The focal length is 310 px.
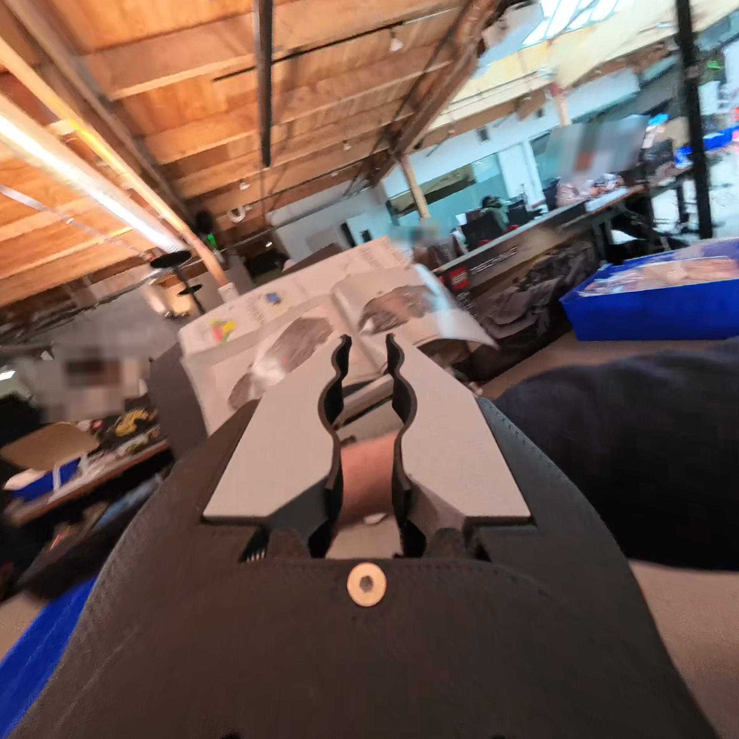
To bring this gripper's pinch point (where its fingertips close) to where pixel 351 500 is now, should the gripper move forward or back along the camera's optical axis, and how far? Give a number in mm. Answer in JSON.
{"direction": "forward", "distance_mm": 34}

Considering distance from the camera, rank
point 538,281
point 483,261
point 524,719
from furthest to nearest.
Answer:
point 538,281
point 483,261
point 524,719

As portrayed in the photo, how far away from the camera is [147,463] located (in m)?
1.75

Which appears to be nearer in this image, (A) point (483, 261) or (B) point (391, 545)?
(B) point (391, 545)

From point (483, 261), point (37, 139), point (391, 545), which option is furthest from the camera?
point (37, 139)

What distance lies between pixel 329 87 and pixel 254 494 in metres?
5.64

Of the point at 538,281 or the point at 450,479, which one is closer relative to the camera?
the point at 450,479

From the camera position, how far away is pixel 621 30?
445.9 cm

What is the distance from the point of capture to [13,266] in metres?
4.45

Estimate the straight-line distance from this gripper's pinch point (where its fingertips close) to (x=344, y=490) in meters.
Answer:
0.09

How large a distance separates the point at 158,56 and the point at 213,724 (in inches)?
163.54

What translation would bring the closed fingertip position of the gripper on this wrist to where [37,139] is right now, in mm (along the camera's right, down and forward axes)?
(-2191, -1500, 1894)

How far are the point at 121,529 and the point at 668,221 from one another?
14.380 ft

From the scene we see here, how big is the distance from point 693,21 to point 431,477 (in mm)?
1781

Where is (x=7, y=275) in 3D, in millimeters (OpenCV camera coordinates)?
(-5164, -1338, 4427)

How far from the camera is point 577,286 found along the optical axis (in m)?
0.71

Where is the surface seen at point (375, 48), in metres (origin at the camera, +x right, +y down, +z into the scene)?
(0.082, -4.154, 4.010)

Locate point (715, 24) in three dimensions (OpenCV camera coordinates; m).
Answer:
(4.483, -4.468, 4.019)

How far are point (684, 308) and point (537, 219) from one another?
1.070 ft

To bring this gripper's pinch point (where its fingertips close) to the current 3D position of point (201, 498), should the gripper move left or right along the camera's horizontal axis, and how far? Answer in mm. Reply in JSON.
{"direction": "left", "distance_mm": 36}

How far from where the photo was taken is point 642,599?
5.1 cm

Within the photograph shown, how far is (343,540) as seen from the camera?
44.4cm

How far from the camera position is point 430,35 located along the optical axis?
4234 millimetres

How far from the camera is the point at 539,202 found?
4206 mm

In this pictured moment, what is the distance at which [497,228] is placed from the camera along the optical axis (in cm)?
349.3
